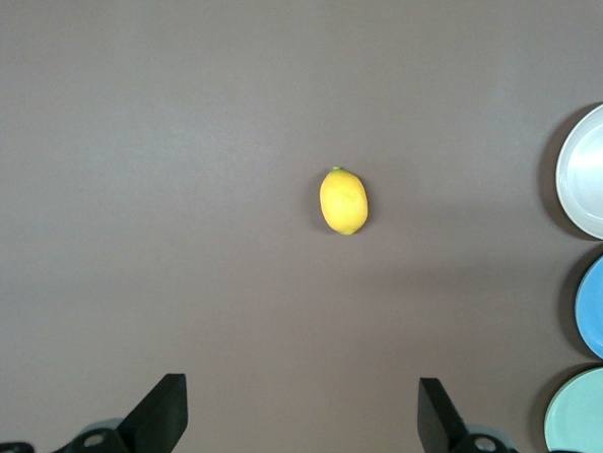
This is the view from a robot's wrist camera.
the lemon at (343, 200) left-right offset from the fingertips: right by 30 millimeters
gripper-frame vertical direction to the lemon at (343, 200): up
